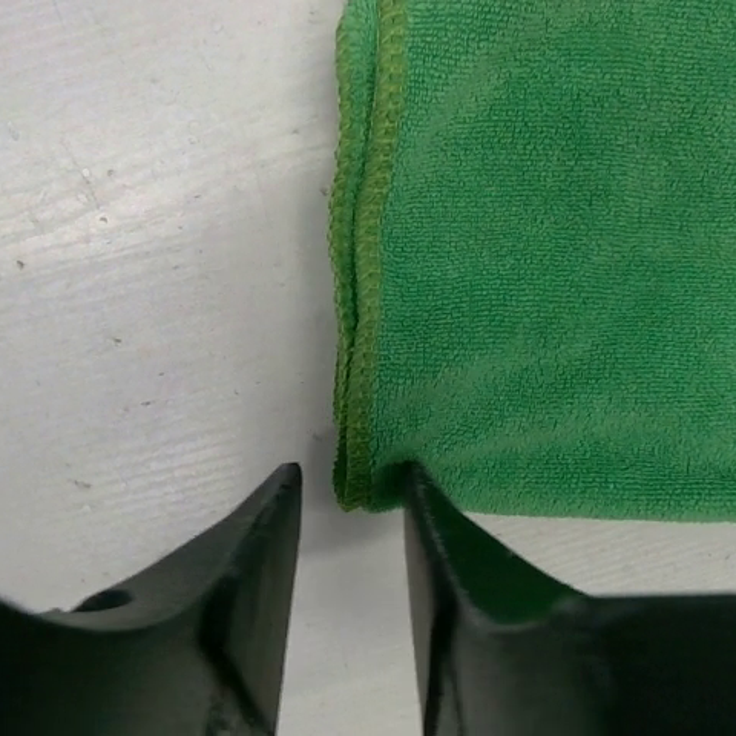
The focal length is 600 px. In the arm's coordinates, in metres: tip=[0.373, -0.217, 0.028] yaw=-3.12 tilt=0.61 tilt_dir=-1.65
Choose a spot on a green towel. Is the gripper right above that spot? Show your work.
Green towel: pixel (600, 206)
Going straight down, the gripper lands at: (353, 468)
Offset right in the image ≈ 0.059 m
Offset up in the image ≈ 0.064 m
Image right, in the arm's axes = (cos(yaw), sin(yaw)) = (cos(-3.12), sin(-3.12)) = (-1.000, -0.022)
Image up, in the arm's axes = (-sin(yaw), cos(yaw)) = (0.022, -1.000)
Move = offset right × image right + offset up × image up = 0.059 × (-1.000, -0.022) + 0.064 × (0.022, -1.000) = (-0.058, -0.065) m
Goal = tip + move = (0.373, -0.217) + (-0.058, -0.065) = (0.315, -0.282) m
Distance to move = √((-0.058)² + (-0.065)²) = 0.087 m
Lined up (within 0.02 m)? 0.087 ≥ 0.02, so no
